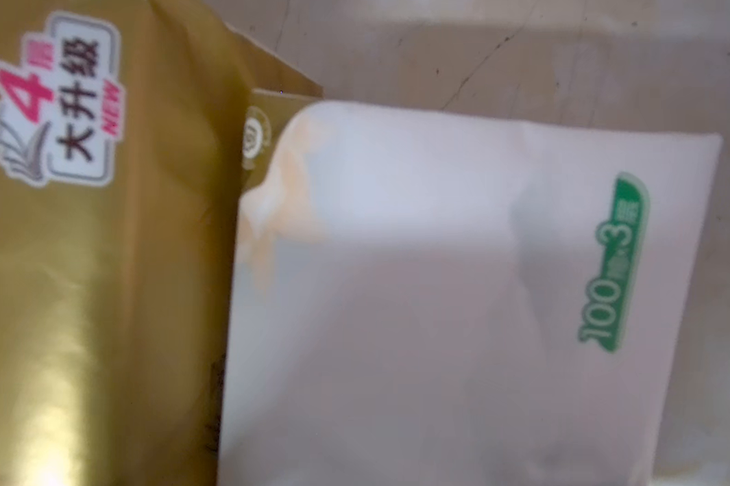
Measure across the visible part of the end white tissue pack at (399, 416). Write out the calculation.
Real span ~ 8.6 cm
Edges: (224, 402), (656, 437)
Apparent span = sqrt((656 - 224)**2 + (437 - 402)**2) = 433 px
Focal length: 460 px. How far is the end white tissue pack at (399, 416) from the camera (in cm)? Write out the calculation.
Depth = focal length * real span / apparent span = 460 * 8.6 / 433 = 9.1 cm
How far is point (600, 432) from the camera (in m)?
0.086
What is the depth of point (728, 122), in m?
0.119
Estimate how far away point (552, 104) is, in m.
0.127
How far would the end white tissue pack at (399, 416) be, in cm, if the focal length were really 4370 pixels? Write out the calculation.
Depth = focal length * real span / apparent span = 4370 * 8.6 / 433 = 86.8 cm
